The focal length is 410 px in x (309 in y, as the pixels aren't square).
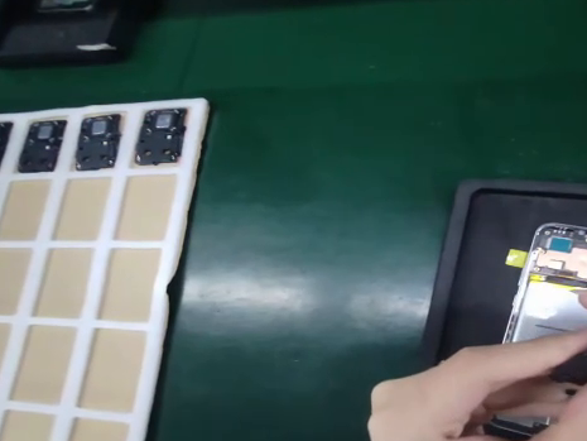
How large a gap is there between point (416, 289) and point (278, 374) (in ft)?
0.396

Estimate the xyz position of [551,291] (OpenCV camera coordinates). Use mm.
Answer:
(152, 55, 215)

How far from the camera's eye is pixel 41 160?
0.422m

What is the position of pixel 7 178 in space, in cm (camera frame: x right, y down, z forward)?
(-25.2, -4.4, 42.1)

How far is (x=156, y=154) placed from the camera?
1.231 feet

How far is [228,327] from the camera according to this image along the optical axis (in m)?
0.294

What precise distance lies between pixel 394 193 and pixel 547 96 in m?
0.146

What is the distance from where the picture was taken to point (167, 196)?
35.0 cm

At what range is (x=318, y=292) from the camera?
279mm

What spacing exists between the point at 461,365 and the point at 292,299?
0.551 ft

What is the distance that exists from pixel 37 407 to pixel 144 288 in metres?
0.140

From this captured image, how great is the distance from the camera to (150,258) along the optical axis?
1.088 feet

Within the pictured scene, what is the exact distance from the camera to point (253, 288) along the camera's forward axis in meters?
0.300

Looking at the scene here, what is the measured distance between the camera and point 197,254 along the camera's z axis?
333 mm

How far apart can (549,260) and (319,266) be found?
0.493 feet

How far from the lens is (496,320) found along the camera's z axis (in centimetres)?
21.8

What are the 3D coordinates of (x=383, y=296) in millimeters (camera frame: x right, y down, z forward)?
(61, 68, 262)
